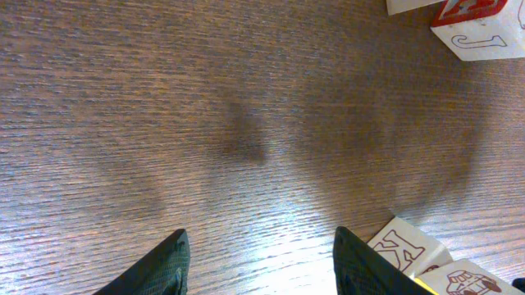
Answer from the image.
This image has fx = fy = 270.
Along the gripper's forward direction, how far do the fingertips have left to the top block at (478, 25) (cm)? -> Roughly 5.0 cm
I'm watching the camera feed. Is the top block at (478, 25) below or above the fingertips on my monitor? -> Above
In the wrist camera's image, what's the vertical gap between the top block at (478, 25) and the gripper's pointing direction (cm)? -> 7.0 cm up
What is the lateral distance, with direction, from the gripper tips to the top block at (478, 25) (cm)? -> 9.0 cm to the right
